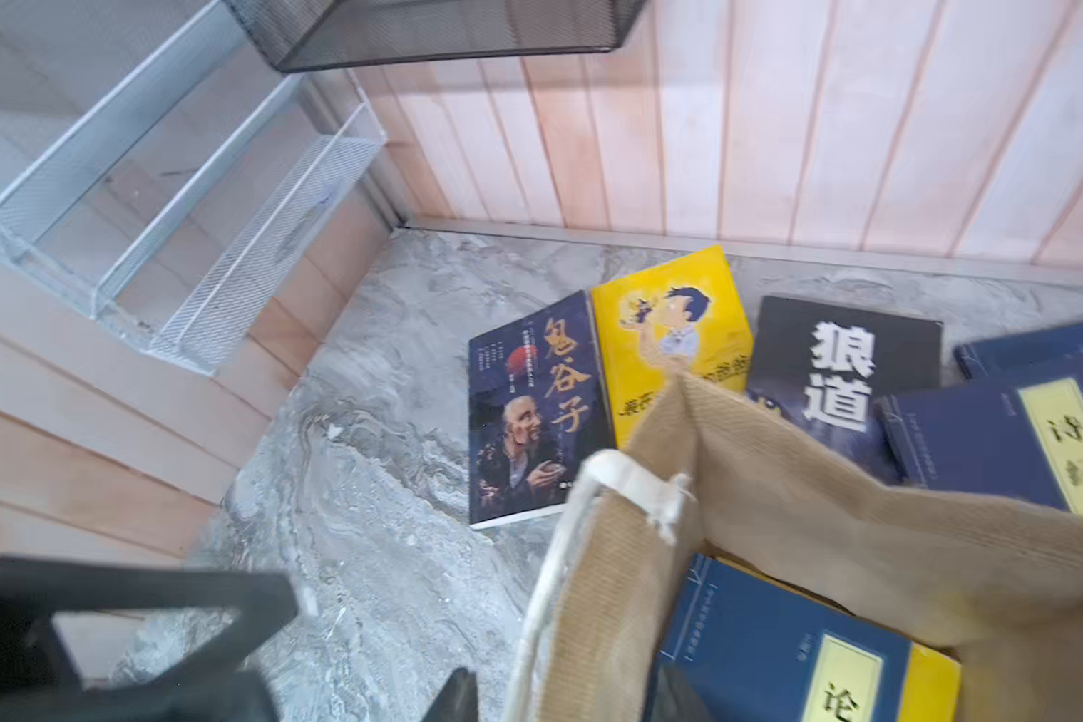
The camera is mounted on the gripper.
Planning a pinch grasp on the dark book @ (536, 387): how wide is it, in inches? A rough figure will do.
About 6 inches.

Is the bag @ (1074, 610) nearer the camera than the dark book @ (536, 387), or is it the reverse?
The bag.

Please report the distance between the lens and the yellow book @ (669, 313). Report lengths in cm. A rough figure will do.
About 49 centimetres.

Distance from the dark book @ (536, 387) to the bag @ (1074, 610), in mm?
About 399 millimetres.

